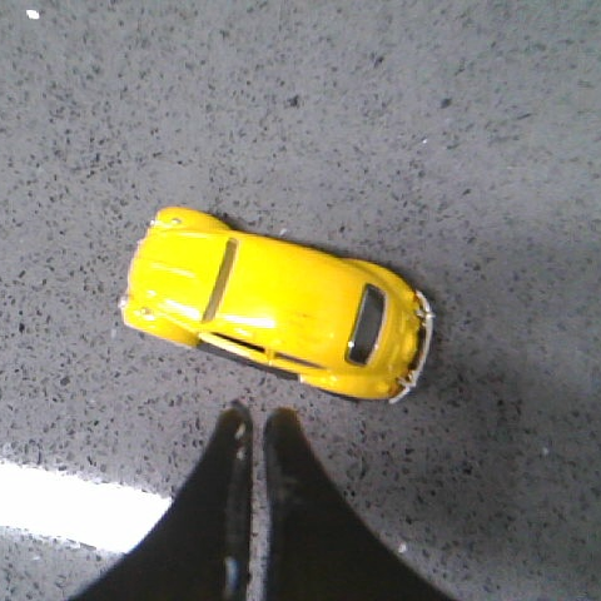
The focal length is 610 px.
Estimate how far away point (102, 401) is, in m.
0.230
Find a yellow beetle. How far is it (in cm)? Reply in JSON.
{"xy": [337, 322], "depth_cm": 19.3}
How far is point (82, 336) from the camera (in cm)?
23.5
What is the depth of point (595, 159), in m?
0.236
